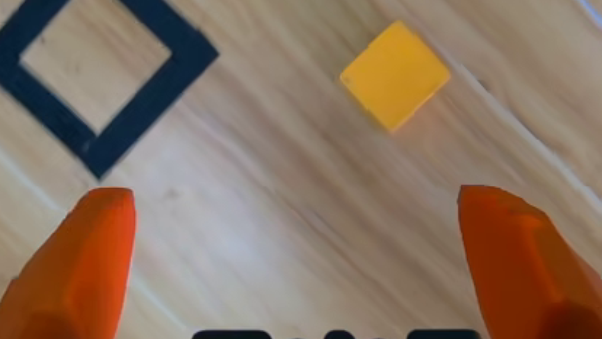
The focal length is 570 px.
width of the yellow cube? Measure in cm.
4.1cm
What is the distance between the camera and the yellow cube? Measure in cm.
27.4cm
